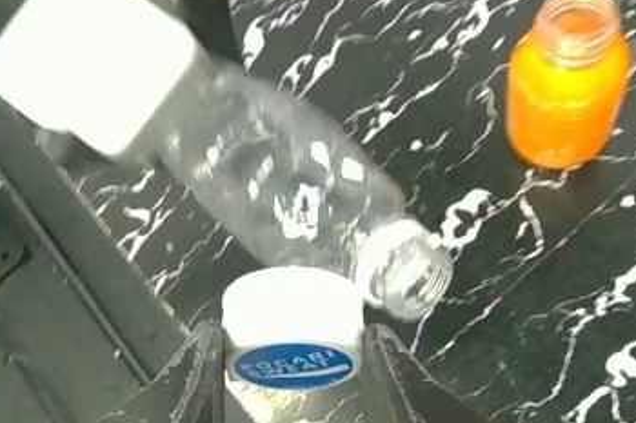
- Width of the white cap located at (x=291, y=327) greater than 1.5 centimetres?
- Yes.
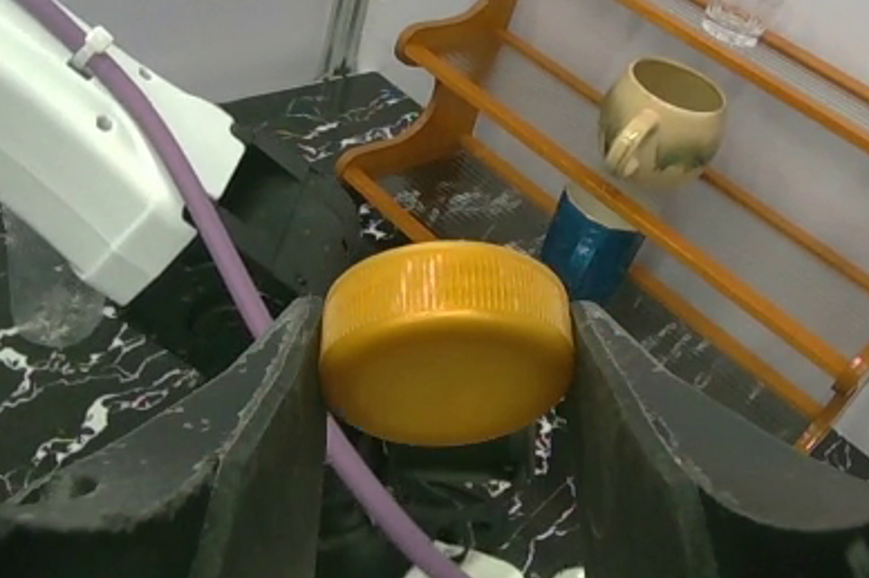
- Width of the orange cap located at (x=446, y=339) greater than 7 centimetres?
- No.
